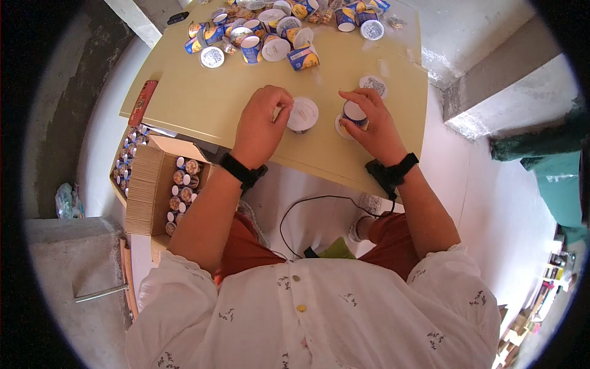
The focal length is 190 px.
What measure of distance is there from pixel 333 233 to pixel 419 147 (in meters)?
0.549

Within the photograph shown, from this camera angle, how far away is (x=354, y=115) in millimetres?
319

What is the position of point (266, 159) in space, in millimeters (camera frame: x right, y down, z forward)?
(-64, -36, 286)

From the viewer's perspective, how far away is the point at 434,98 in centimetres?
91.8

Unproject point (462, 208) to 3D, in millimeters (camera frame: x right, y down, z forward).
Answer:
(934, 154, 848)

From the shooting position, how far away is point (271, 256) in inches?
16.83

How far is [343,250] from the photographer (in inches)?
20.24

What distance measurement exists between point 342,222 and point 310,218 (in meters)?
0.149

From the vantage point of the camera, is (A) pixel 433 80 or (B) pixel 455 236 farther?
(A) pixel 433 80

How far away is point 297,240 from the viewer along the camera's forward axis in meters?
0.808

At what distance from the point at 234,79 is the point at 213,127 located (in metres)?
0.137

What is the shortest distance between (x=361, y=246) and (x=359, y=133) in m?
0.645

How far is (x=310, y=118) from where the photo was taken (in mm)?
341

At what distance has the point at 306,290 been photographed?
0.752ft

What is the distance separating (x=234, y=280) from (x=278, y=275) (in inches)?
2.88

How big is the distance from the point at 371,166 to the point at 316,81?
0.241m

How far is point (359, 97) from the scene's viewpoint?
28.8 centimetres

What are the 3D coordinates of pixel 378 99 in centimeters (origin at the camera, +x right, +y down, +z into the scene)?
(12.4, -14.7, 29.3)

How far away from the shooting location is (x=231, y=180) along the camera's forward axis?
26.0 centimetres
